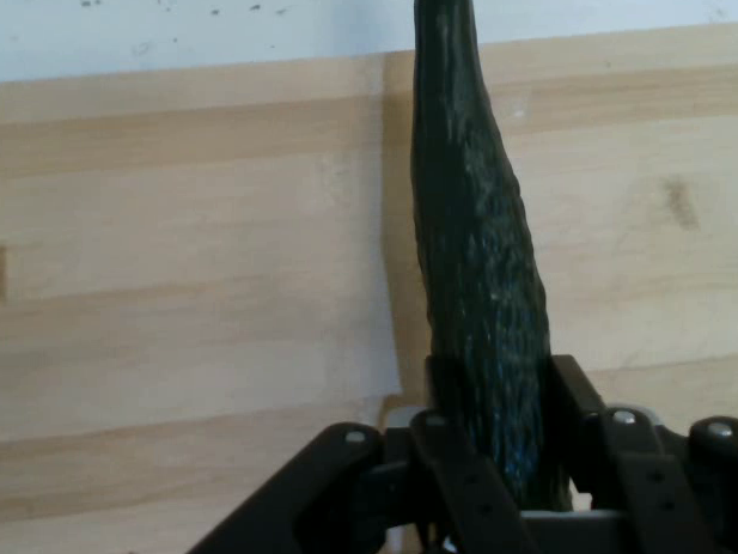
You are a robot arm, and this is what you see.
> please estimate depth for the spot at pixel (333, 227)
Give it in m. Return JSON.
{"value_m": 0.271}
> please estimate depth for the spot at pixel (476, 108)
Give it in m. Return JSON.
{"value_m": 0.188}
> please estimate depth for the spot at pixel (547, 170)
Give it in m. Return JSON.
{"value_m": 0.284}
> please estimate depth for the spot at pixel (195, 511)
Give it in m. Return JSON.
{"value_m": 0.231}
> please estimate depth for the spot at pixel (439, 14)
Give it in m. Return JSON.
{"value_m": 0.196}
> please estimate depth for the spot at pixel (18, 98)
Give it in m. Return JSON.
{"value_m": 0.287}
